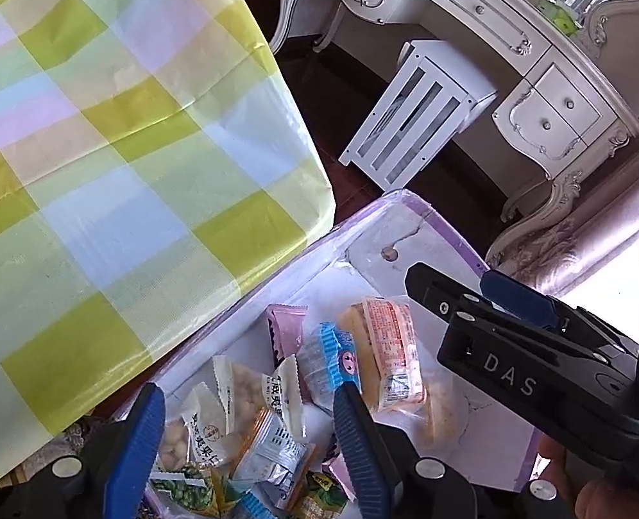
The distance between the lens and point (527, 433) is 11.9 in.
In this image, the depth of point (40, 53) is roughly 7.9 in.
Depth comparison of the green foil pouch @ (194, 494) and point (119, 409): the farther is the green foil pouch @ (194, 494).
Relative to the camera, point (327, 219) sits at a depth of 9.7 in.
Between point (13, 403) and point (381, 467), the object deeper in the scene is point (13, 403).
